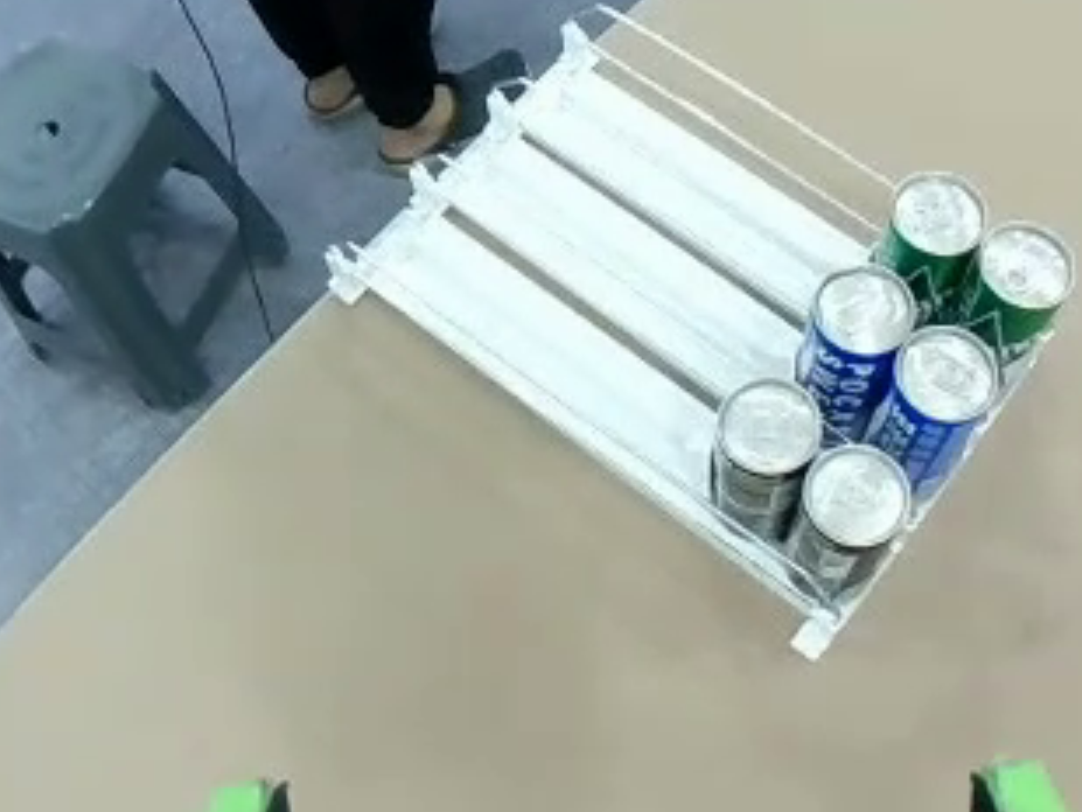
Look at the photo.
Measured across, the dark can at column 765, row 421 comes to 1.8 inches.
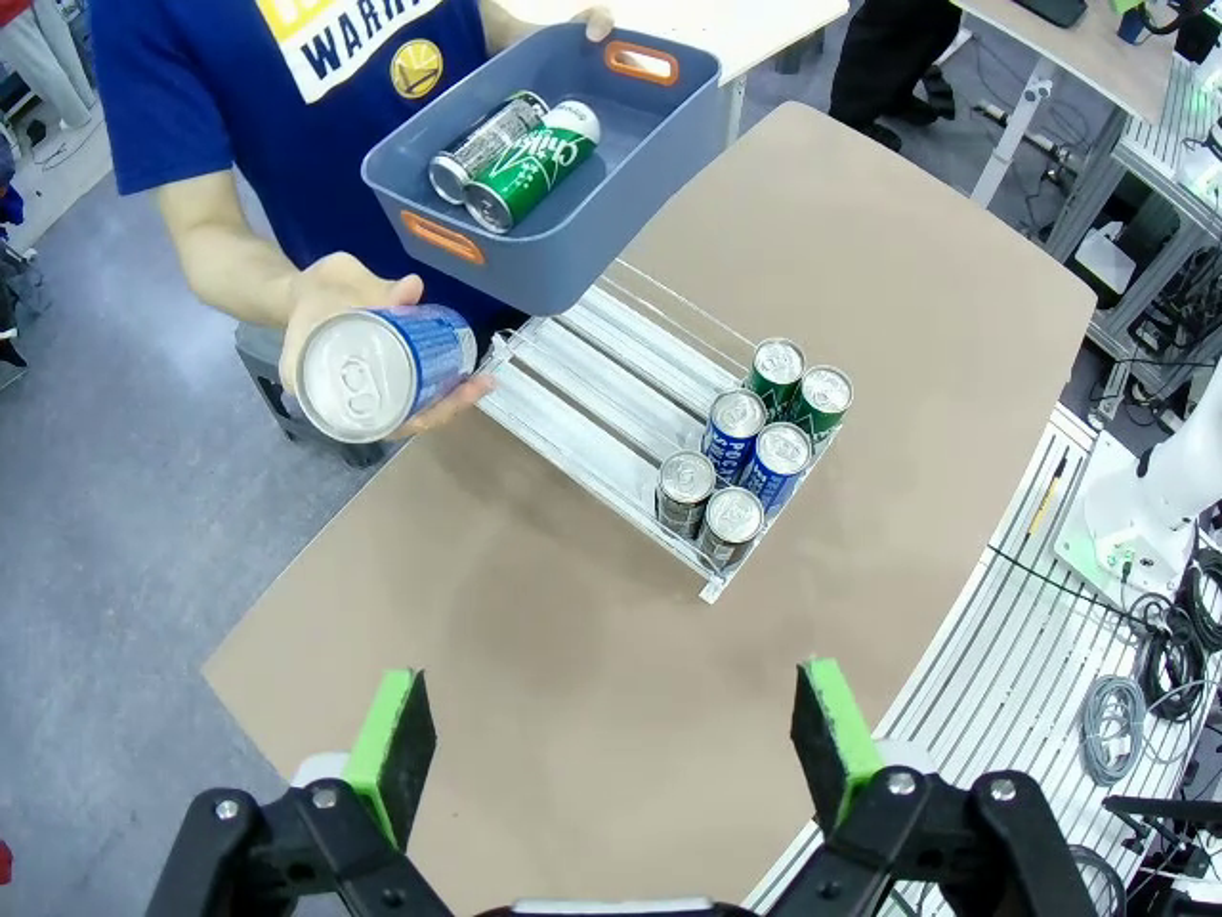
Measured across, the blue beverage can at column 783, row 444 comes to 1.8 inches.
